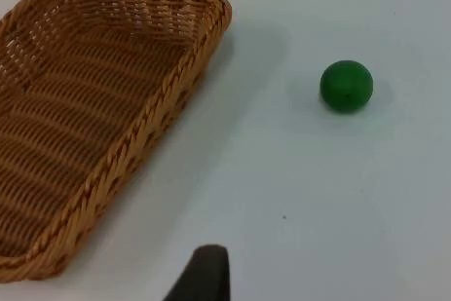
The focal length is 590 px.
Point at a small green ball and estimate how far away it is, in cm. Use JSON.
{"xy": [346, 86], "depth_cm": 47.7}
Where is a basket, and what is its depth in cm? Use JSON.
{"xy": [177, 71], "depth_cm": 46.0}
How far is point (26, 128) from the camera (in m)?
0.496
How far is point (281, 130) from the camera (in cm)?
49.0
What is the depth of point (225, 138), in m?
0.487
